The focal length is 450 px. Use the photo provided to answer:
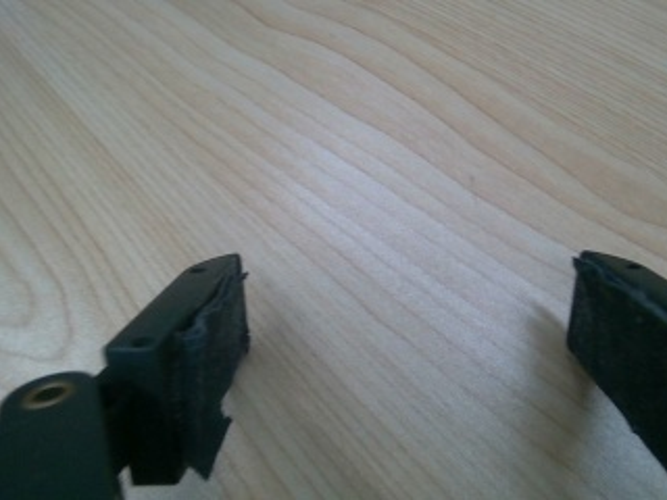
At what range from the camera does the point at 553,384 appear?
9.6 centimetres

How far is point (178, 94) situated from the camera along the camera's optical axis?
0.148 m

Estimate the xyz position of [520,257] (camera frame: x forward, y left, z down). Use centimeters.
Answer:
(11.2, -4.8, 0.2)

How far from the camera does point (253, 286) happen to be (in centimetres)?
11.3

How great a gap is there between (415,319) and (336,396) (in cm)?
2.5

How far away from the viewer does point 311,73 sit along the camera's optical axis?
0.150 m

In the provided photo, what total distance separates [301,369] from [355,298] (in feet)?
0.068

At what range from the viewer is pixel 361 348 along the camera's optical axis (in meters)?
0.103

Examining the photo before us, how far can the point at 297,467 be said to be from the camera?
0.092m

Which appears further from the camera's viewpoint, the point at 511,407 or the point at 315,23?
the point at 315,23

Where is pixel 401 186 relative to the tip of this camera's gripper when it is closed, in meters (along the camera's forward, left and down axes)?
(0.013, -0.001, -0.024)

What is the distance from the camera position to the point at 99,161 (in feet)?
0.444

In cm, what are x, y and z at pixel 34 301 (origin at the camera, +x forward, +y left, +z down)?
(11.5, 7.2, 1.2)

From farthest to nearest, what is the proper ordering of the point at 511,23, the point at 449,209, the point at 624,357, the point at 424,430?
the point at 511,23
the point at 449,209
the point at 424,430
the point at 624,357

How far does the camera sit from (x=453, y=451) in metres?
0.091

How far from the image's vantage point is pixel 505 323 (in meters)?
0.103

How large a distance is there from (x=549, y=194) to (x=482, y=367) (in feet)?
0.176

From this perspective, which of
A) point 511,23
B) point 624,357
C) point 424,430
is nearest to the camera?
point 624,357

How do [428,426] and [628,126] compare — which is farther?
[628,126]

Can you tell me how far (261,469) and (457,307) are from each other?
5.5 centimetres

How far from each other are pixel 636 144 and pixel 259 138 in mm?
113

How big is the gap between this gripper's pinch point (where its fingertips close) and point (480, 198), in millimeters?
32

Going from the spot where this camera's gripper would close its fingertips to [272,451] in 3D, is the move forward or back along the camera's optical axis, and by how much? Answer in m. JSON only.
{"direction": "back", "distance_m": 0.017}

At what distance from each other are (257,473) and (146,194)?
0.259ft

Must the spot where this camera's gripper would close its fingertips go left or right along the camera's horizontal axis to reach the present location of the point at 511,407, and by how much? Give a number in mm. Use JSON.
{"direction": "right", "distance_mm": 20}

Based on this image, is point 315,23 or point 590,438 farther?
point 315,23

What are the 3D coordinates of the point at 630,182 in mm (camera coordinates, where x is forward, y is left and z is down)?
(121, -84, -19)
